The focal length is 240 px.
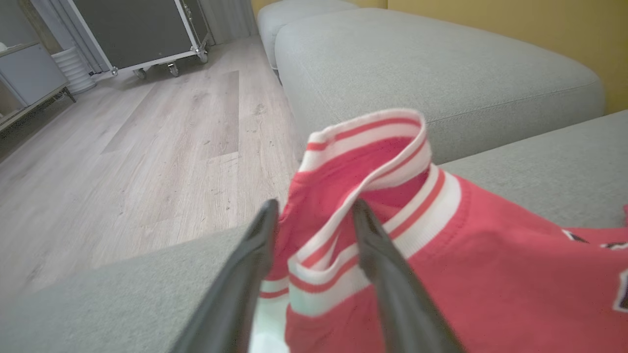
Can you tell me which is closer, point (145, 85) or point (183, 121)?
point (183, 121)

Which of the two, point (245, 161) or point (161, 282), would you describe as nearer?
point (161, 282)

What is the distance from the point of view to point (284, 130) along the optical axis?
1.093 m

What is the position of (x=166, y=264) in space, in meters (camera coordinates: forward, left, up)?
(0.220, 0.137, -0.072)

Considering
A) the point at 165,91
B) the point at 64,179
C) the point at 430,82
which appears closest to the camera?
the point at 430,82

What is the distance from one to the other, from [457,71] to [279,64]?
0.828 m

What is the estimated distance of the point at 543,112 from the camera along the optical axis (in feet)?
1.306

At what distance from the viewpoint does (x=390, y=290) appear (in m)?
0.070

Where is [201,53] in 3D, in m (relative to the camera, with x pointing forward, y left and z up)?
(2.056, 0.973, 1.168)

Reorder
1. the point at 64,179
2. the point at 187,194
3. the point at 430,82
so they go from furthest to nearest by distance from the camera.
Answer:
the point at 64,179 → the point at 187,194 → the point at 430,82

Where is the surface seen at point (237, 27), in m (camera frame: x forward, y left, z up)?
(2.819, 0.912, 1.914)

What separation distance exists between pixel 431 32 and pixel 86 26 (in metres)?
2.345

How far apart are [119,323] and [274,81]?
1618 millimetres

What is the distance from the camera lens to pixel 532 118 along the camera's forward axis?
39.7 cm

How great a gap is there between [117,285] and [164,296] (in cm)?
6.1

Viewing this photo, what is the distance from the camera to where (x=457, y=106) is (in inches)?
15.22

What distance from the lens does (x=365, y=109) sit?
40.7 cm

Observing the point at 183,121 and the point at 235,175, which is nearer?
the point at 235,175

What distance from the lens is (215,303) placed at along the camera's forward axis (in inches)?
2.41

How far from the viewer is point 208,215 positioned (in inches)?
30.09

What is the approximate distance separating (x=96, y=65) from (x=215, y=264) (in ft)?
11.745

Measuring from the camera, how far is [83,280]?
0.740 ft

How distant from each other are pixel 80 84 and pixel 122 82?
392mm
